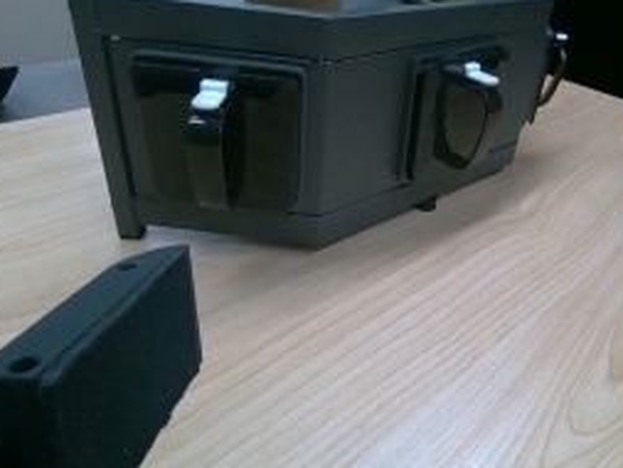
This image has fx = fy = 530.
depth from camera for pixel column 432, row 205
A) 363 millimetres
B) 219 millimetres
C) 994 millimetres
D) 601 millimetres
A) 363 millimetres
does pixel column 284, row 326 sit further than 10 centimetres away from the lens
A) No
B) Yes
B) Yes
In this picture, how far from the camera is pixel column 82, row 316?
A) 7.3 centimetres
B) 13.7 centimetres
A) 7.3 centimetres
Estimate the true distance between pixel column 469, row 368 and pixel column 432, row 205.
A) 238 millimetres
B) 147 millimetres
B) 147 millimetres
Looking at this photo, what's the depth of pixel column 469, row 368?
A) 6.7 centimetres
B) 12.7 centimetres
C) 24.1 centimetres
C) 24.1 centimetres
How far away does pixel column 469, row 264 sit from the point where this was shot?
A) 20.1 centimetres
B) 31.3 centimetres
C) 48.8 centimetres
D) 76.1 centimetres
B) 31.3 centimetres
